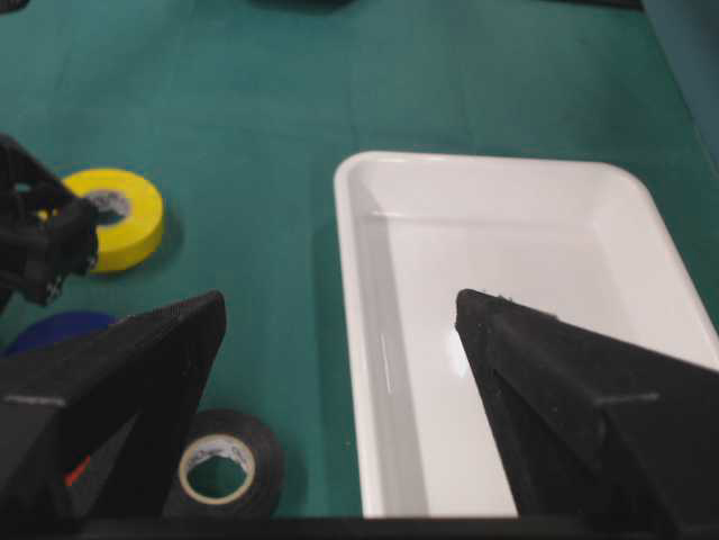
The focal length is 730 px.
Question: Depth reading at the spot at pixel [179, 170], in centimetres? A rough figure will do. Spell it out.
Answer: Fifty-one centimetres.

Question: Depth reading at the spot at pixel [139, 77], in centimetres? A rough figure will do. Spell it out.
Answer: Fifty-seven centimetres.

Question: Depth reading at the spot at pixel [537, 113], in centimetres? A rough figure will do. Spell it out.
Answer: Sixty-one centimetres.

Question: Depth reading at the spot at pixel [331, 19], in centimetres? A rough figure will do. Spell it out.
Answer: Sixty-six centimetres.

Question: Depth reading at the spot at pixel [584, 260], in centimetres? A rough figure will do. Spell it out.
Answer: Fifty-one centimetres.

